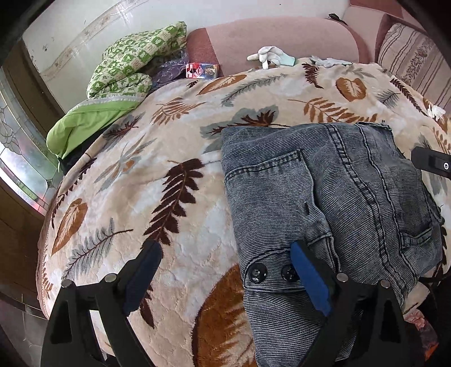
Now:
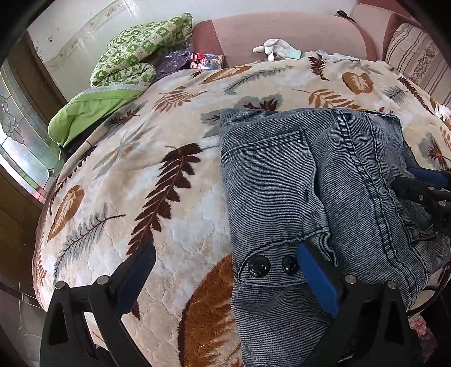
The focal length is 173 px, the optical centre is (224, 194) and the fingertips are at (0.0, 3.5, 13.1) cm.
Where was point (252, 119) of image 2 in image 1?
[252, 138]
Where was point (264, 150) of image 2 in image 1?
[265, 170]
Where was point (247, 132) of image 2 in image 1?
[249, 153]
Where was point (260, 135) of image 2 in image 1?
[261, 157]
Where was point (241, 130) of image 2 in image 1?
[244, 151]
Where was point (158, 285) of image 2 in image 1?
[171, 296]
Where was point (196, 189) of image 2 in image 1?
[201, 204]
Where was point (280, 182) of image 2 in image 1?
[281, 197]
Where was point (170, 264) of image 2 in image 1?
[181, 276]
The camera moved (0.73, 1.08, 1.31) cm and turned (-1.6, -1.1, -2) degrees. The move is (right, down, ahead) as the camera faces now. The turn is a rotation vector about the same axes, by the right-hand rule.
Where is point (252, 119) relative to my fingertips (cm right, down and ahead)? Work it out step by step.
In image 1: (252, 138)
Lens distortion: too large to triangulate
Depth by eye ≈ 16.7 cm
Right of the camera ≈ 2.8 cm
Down from the camera ≈ -7.7 cm
From the fingertips = (right, down, depth) − fingertips = (2.8, -7.7, 16.7) − (0.0, 3.5, 13.1) = (2.8, -11.2, 3.6) cm
Would closing now pinch that exact spot? no
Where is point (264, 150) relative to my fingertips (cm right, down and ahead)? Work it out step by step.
In image 1: (265, 170)
Lens distortion: too large to triangulate
Depth by eye ≈ 14.2 cm
Right of the camera ≈ 3.4 cm
Down from the camera ≈ -3.8 cm
From the fingertips = (right, down, depth) − fingertips = (3.4, -3.8, 14.2) − (0.0, 3.5, 13.1) = (3.4, -7.3, 1.1) cm
Would closing now pinch that exact spot? no
